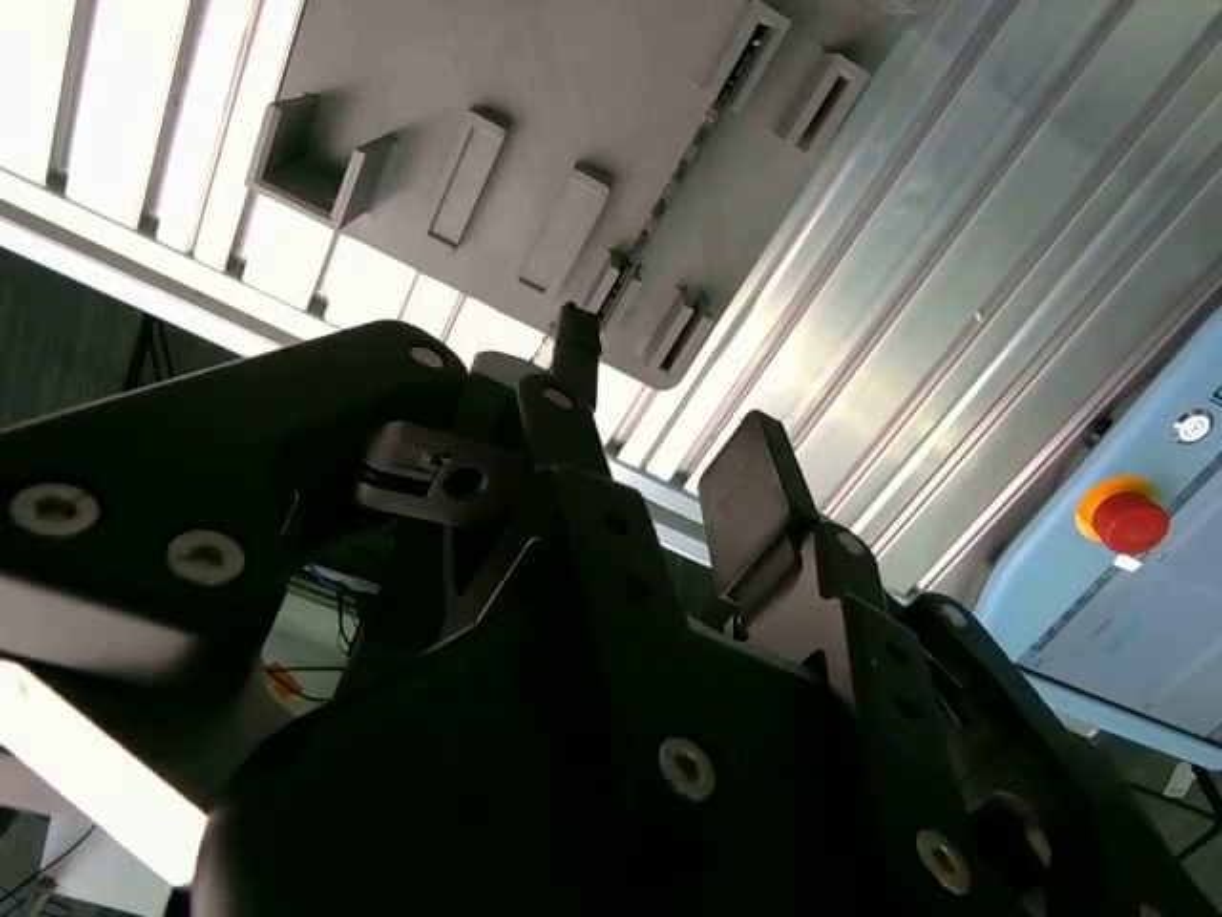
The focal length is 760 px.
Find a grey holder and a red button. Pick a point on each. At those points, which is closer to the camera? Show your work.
Grey holder: pixel (291, 172), depth ≈ 30.5 cm
Red button: pixel (1131, 524), depth ≈ 34.4 cm
Compare the depths: 30.5 < 34.4
Answer: grey holder
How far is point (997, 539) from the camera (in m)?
0.41
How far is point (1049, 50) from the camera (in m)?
0.30
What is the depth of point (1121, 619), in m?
0.40
